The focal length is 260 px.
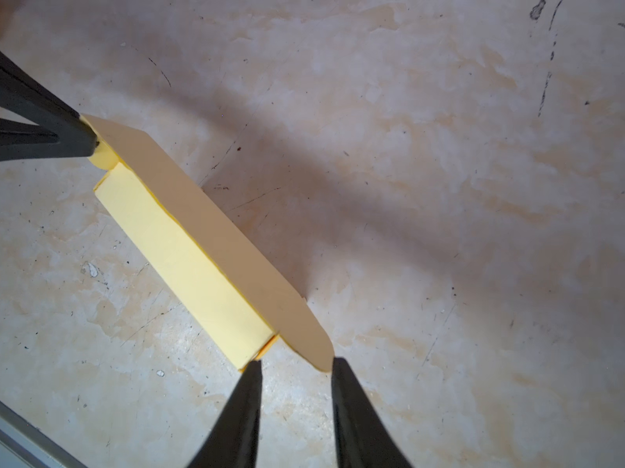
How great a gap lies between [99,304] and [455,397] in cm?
34.7

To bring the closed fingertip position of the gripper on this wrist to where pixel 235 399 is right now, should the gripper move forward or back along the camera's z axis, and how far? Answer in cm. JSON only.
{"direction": "back", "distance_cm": 2.2}

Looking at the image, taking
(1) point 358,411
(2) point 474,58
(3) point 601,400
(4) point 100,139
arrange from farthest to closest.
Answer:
(2) point 474,58
(3) point 601,400
(4) point 100,139
(1) point 358,411

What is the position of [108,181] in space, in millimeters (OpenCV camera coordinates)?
(-134, -32, 162)

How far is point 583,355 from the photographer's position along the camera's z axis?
0.230 meters

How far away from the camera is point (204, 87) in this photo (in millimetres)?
277

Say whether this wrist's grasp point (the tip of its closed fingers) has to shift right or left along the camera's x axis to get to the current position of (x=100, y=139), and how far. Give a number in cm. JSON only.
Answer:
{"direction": "left", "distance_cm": 11.4}

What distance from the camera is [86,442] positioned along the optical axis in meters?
0.246

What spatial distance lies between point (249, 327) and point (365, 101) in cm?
22.7

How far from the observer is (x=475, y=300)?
239 millimetres

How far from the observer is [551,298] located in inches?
9.28

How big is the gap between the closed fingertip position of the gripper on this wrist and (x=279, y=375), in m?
0.166

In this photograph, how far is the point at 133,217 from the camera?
0.515 feet

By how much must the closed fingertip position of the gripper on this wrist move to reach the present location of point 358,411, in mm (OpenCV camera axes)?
(20, -5, -24)

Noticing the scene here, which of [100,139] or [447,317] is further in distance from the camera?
[447,317]

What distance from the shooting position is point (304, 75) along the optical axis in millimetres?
271

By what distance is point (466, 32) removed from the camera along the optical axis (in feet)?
0.867

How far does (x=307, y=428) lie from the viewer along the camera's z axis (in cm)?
23.6

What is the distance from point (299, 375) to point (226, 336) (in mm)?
121

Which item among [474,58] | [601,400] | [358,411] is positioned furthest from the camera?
[474,58]

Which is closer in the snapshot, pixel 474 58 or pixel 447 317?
pixel 447 317

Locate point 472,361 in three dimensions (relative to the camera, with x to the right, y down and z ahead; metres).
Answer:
(0.133, 0.100, 0.234)

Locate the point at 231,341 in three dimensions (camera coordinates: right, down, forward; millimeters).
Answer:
(-46, 56, 146)

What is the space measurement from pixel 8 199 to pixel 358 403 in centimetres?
42.8

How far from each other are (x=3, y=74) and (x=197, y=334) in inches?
8.47

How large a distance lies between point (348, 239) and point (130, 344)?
9.37 inches
